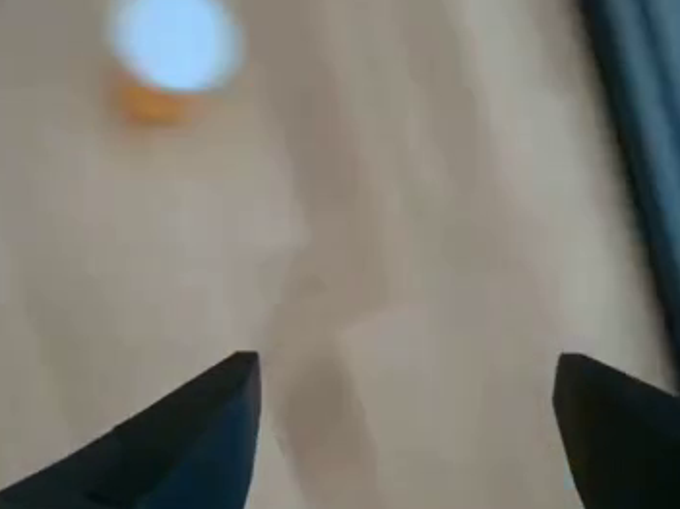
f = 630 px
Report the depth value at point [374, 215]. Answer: 36.6 cm
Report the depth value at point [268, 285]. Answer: 33.4 cm
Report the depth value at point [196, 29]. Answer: 26.3 cm
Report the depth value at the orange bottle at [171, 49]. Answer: 25.7 cm
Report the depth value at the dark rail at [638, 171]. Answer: 45.1 cm
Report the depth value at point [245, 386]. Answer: 9.4 cm
